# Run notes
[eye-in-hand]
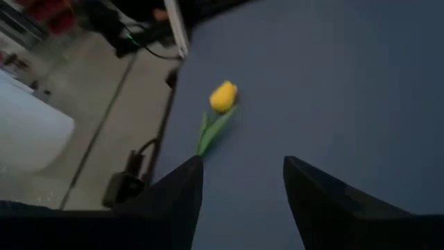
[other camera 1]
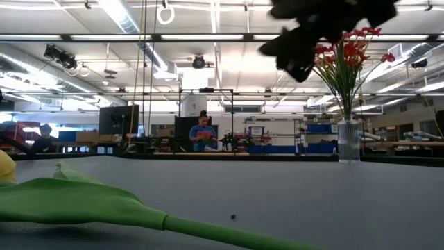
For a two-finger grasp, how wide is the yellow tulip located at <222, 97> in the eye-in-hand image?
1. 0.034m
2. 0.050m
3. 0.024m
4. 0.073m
2. 0.050m

